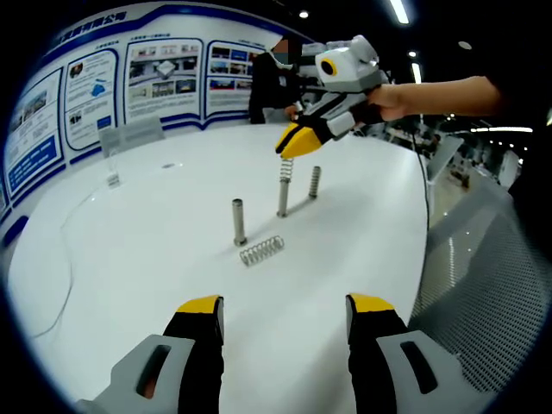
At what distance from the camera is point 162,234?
8.52 inches

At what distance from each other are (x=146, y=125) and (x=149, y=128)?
0.100 ft

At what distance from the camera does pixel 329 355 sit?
11.2 cm

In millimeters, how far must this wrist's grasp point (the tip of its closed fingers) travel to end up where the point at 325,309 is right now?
62

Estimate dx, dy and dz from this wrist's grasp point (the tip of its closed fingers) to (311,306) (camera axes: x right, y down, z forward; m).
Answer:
(0.025, 0.031, 0.039)

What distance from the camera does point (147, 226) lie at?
22.4 cm

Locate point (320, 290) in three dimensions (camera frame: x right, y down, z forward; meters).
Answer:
(0.039, 0.080, 0.170)

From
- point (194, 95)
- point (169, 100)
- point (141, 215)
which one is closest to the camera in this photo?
point (141, 215)

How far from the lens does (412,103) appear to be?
180 millimetres

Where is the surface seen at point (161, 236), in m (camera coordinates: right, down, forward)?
(-0.165, 0.035, 0.211)

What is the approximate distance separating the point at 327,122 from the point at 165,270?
251mm

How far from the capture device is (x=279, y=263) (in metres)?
0.198

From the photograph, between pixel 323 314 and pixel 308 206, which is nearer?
pixel 323 314

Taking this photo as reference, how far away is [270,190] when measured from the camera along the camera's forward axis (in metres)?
0.345

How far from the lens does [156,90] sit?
4.279ft

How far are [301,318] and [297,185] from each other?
0.276 metres

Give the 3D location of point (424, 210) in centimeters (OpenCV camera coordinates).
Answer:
(33.8, -0.3, 33.5)

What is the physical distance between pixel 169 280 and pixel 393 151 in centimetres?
124.1

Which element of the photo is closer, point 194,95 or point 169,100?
point 169,100

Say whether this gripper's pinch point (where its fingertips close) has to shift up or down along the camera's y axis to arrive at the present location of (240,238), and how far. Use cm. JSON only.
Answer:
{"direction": "up", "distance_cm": 2.6}

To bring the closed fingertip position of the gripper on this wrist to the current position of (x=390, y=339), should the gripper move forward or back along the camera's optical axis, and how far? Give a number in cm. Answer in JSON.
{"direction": "back", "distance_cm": 6.4}

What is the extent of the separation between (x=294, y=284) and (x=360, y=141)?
107.5 cm

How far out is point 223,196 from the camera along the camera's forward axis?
315mm

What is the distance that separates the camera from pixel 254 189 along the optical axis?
34.3 centimetres

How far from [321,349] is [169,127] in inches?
90.90

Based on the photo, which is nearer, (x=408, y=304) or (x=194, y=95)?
(x=408, y=304)

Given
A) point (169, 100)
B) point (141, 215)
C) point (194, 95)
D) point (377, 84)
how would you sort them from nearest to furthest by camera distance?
point (377, 84) → point (141, 215) → point (169, 100) → point (194, 95)
